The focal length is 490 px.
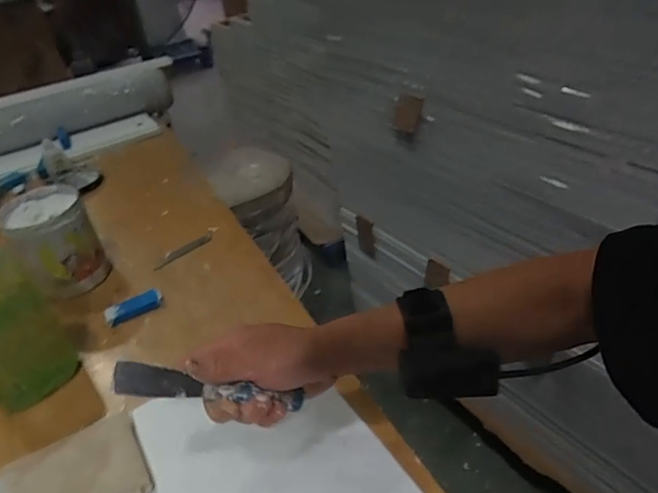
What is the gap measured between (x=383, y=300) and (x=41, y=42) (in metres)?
1.065

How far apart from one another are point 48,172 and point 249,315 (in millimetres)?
573

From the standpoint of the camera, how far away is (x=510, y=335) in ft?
1.169

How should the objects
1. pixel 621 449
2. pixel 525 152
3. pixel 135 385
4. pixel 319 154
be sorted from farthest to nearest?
pixel 319 154 → pixel 621 449 → pixel 525 152 → pixel 135 385

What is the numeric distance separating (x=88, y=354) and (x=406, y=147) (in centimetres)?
69.3

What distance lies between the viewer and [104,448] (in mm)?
434

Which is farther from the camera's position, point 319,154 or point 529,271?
point 319,154

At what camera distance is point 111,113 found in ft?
3.537

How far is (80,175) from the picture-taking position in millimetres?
902

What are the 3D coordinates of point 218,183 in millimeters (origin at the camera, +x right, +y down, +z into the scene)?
(-267, -151, 1169)

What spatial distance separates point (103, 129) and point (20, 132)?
0.537ft

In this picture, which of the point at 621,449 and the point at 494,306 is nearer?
the point at 494,306

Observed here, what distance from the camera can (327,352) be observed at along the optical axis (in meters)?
0.365

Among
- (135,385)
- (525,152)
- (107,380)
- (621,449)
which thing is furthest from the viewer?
(621,449)

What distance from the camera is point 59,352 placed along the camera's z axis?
0.520 m

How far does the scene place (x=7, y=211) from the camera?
2.053 ft

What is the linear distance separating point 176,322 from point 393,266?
0.719 m

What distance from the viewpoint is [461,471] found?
1.178 metres

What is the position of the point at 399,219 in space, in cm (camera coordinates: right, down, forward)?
(15.8, -6.1, 108.5)

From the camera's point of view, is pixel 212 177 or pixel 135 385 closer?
pixel 135 385

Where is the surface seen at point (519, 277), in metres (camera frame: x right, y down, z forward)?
(0.145, 0.024, 0.371)

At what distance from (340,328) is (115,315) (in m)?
0.351

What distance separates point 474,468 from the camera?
1167 mm
